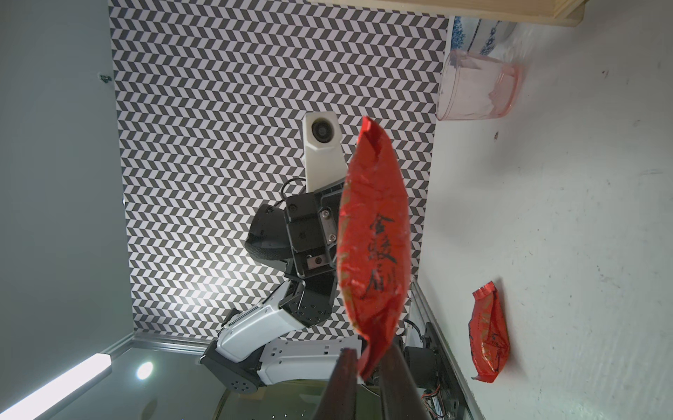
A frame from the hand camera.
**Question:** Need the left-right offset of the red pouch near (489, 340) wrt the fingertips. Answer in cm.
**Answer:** 13.6 right

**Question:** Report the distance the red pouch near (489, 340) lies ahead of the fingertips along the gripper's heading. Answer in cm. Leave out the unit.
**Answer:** 9.7

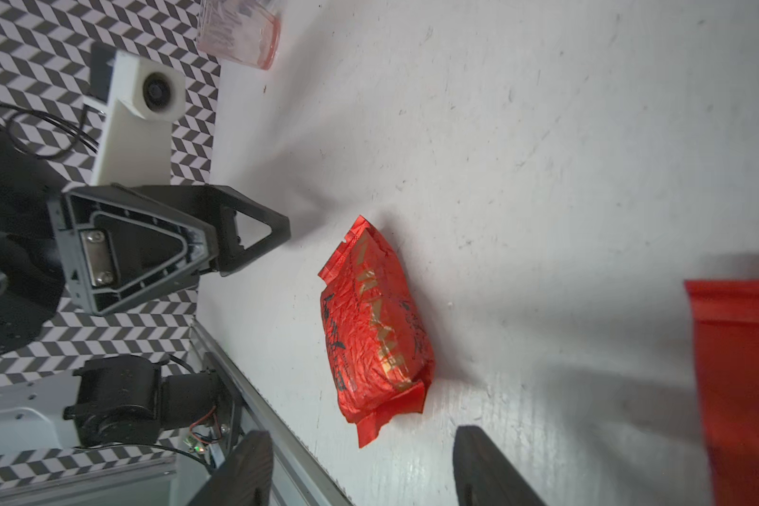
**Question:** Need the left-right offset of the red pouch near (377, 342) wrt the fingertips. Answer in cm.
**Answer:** 1.4 right

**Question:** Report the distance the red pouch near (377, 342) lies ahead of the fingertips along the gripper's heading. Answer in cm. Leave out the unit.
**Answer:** 3.4

